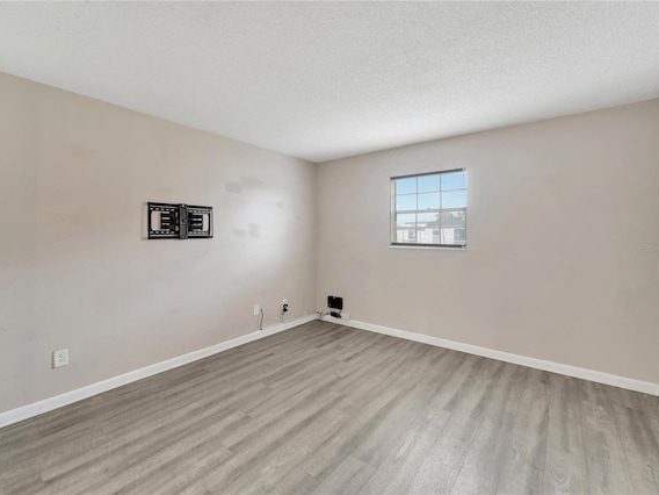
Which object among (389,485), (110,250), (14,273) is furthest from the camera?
(110,250)

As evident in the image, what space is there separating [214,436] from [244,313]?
1.86 metres

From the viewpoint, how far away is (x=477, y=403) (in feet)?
8.05

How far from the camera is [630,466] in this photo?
183 centimetres

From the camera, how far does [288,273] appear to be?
173 inches

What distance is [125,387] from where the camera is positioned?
253 cm

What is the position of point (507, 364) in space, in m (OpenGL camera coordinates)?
(1.86, -1.23, -3.22)

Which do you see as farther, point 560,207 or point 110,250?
point 560,207

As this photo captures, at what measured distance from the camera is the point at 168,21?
159 centimetres

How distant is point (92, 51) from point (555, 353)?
181 inches

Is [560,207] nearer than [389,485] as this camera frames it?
No

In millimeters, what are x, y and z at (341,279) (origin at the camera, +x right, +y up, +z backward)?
(173, -501, -4635)

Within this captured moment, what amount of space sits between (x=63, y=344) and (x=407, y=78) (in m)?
3.42

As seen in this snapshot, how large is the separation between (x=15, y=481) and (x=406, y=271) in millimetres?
3817

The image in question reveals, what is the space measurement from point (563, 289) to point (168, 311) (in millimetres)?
3959

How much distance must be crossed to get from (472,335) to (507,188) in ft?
5.49

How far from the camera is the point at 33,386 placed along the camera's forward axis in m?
2.12

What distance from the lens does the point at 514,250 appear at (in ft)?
10.7

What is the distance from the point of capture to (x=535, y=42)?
186 cm

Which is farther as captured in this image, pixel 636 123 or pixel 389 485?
pixel 636 123

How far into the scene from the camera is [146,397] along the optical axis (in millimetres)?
2382

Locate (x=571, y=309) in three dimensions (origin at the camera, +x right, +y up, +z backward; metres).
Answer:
(2.33, -0.60, -3.00)

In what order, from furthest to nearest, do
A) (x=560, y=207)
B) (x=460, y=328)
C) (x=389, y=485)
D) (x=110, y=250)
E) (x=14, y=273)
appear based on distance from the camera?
(x=460, y=328)
(x=560, y=207)
(x=110, y=250)
(x=14, y=273)
(x=389, y=485)
